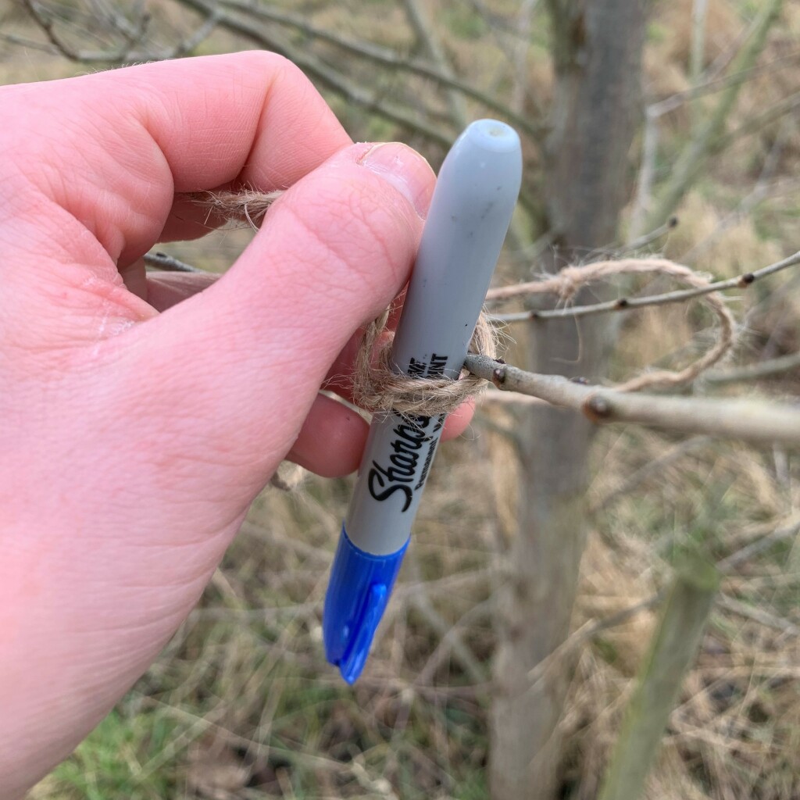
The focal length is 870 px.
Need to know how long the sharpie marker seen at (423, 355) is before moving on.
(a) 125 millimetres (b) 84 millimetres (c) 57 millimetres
(a)
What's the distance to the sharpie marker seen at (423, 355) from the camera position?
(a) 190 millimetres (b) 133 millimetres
(a)
